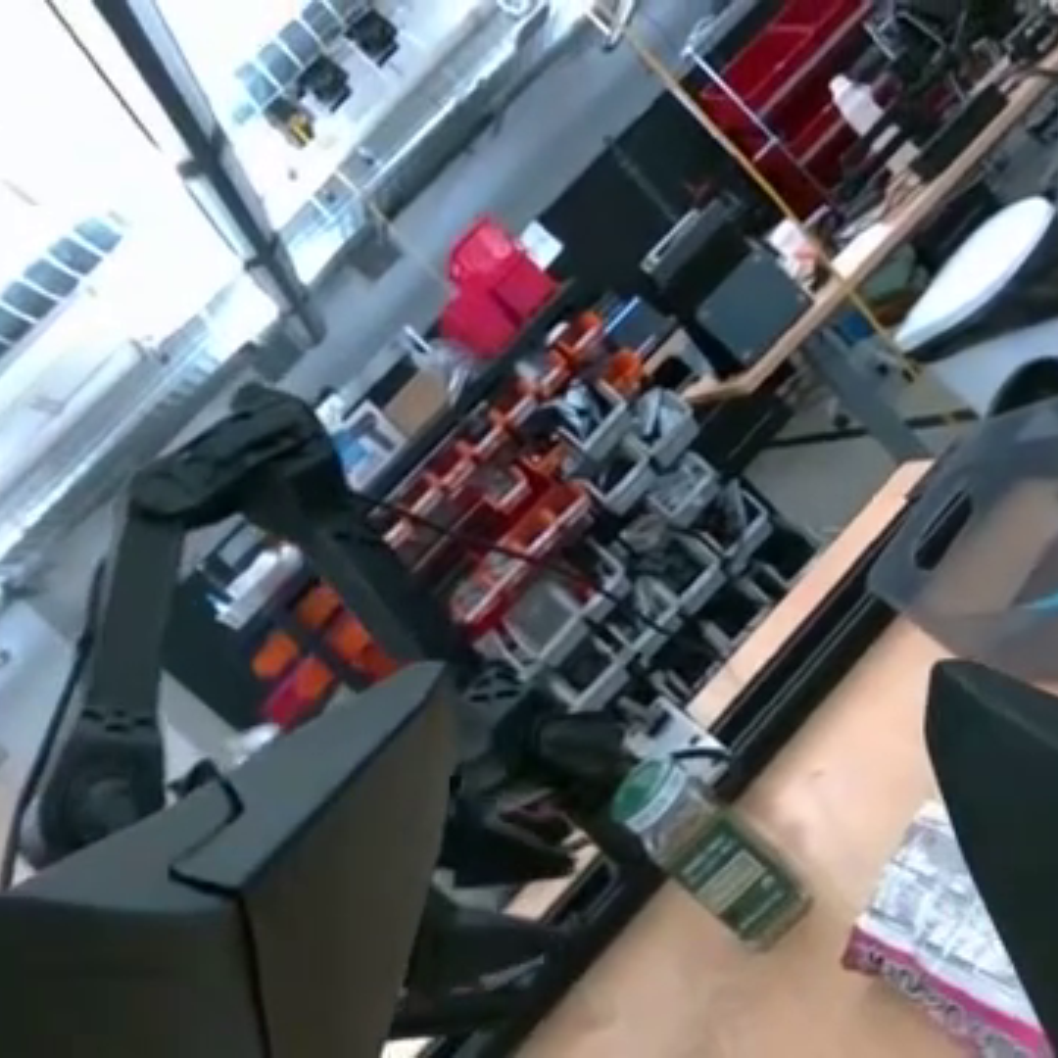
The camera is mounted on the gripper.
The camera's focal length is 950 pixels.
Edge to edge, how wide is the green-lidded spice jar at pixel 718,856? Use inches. 1.8 inches
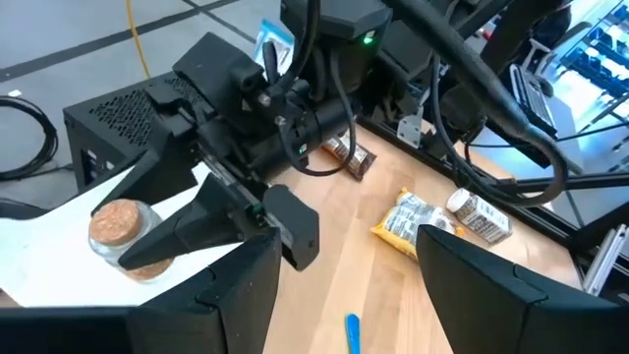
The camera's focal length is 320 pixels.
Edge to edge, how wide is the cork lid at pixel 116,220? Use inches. 1.2 inches
